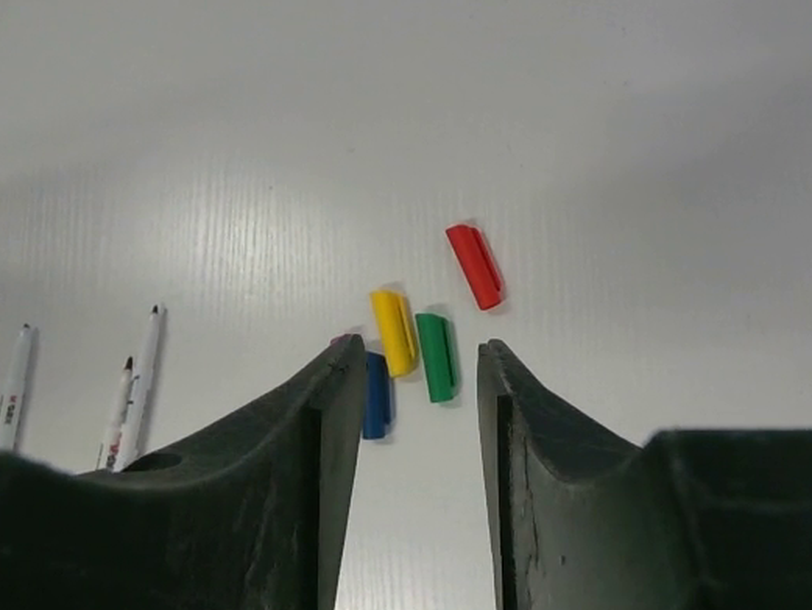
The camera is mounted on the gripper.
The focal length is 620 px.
In the photo, the yellow cap @ (x=388, y=303) is found to the left of the gripper.
To reach the red cap @ (x=468, y=242), the hand has to go right.
From the fingertips, the distance to the pen @ (x=11, y=397) comes to 30.2 cm.
Along the tool axis, the yellow cap @ (x=388, y=303) sits beyond the tool tip by 9.2 cm.
Along where the gripper points, the separation between its tips and the red cap @ (x=468, y=242) is 11.3 cm.
